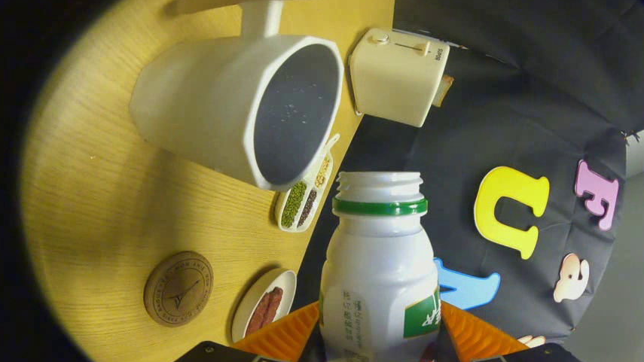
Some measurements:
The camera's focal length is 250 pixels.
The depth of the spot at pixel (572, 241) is 55.0 centimeters.
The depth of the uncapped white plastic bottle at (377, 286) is 8.1 centimeters.
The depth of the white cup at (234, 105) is 7.7 centimeters.
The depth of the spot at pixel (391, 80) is 39.4 centimeters.
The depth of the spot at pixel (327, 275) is 9.6 centimeters.
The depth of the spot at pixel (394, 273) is 8.2 centimeters.
